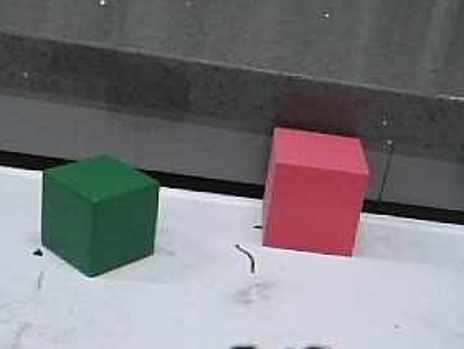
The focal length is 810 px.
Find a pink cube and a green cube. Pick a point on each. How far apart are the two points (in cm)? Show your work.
Pink cube: pixel (316, 174), depth ≈ 49.8 cm
Green cube: pixel (99, 204), depth ≈ 44.0 cm
Offset across the image ≈ 12.1 cm
Depth offset = 49.8 - 44.0 = 5.8 cm
Straight-line distance = √(offset across the image² + depth offset²) = √(12.1² + 5.8²) = 13.4 cm
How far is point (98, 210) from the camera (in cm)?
44.1
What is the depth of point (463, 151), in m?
0.57
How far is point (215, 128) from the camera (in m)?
0.56
